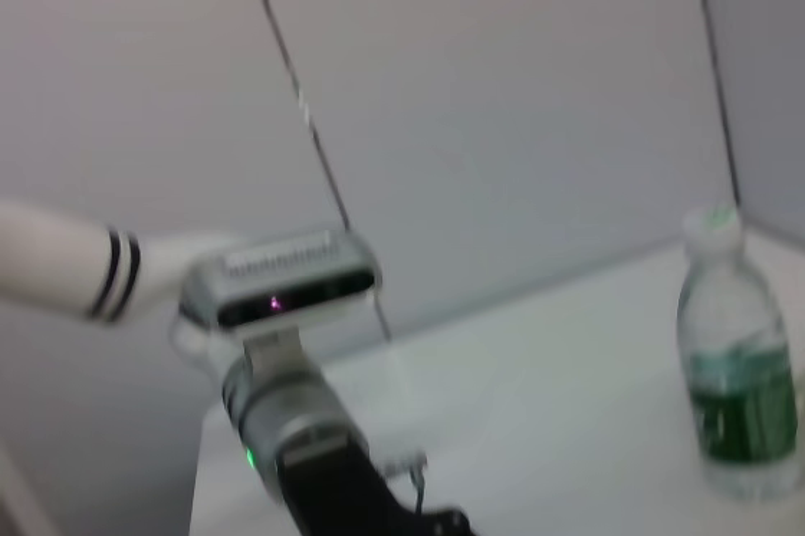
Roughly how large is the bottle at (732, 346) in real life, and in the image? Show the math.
Real size ≈ 17.5 cm
Edges: (705, 208), (763, 498)
Size in the image = √((763 − 705)² + (498 − 208)²) = 296 px
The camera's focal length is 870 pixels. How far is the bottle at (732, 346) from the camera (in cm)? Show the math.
Distance from the camera = focal length × real size / size in the image = 870 × 17.5 / 296 = 51.4 cm
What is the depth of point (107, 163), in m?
0.772
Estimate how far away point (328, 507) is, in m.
0.371
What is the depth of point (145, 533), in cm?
91.6
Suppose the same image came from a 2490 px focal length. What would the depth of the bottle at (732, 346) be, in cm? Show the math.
Distance from the camera = focal length × real size / size in the image = 2490 × 17.5 / 296 = 147.2 cm
